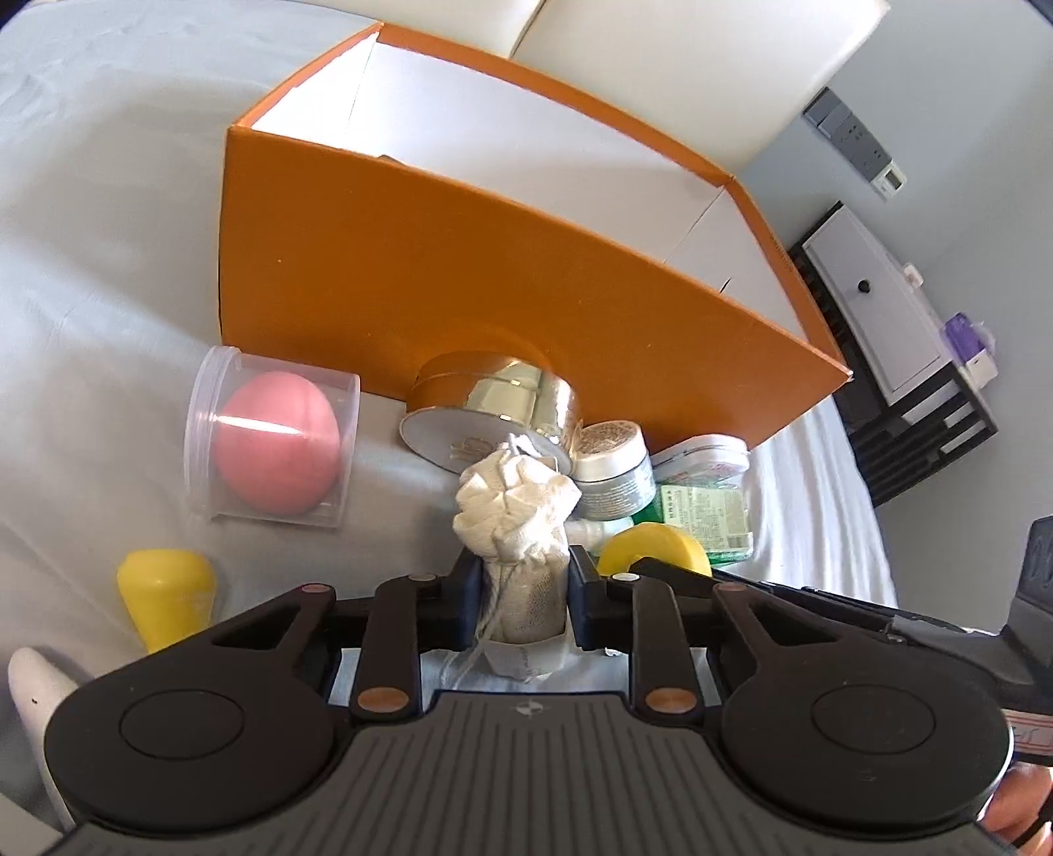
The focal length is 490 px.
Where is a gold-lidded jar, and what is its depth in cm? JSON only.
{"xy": [469, 400], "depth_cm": 17.3}
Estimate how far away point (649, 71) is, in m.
0.584
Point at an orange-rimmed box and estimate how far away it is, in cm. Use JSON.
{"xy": [422, 197], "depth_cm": 13.5}
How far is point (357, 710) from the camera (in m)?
0.058
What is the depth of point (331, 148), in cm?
11.9
